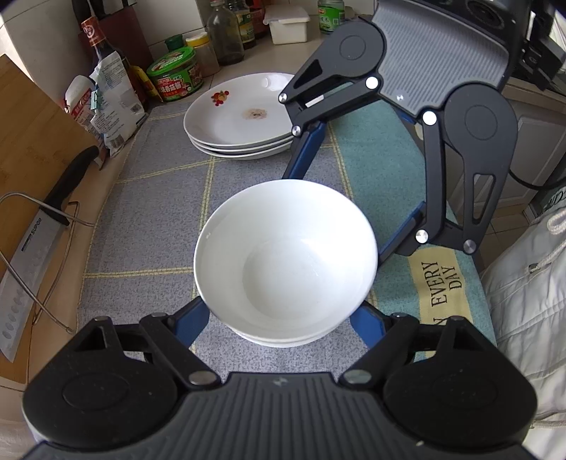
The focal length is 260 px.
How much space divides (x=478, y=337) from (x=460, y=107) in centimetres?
10.3

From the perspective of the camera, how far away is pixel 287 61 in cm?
46.3

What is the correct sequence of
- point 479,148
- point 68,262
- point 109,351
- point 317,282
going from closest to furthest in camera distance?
point 109,351 < point 479,148 < point 317,282 < point 68,262

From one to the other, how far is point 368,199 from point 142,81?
1.480ft

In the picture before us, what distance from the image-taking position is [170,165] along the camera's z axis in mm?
329

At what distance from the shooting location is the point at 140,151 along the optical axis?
1.179ft

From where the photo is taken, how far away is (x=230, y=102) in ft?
1.146

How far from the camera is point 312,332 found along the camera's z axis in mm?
122

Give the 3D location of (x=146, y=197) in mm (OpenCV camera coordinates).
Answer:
(-171, -50, 304)

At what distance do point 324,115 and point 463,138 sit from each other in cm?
8.7

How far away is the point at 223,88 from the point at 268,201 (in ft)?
0.885

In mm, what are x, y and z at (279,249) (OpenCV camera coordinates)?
(0, 9, 181)

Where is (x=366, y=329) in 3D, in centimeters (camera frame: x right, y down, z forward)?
(4.2, 4.5, 11.7)

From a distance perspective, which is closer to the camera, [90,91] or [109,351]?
[109,351]

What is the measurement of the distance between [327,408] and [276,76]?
401mm

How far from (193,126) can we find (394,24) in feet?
0.891

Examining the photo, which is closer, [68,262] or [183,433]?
[183,433]

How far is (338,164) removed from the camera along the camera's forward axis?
0.944 feet

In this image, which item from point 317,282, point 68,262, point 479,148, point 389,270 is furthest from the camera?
point 68,262

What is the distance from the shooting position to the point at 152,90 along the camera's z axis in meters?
0.401

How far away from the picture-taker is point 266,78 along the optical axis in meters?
0.346

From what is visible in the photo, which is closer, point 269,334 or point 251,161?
point 269,334

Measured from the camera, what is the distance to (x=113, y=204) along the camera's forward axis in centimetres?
30.8
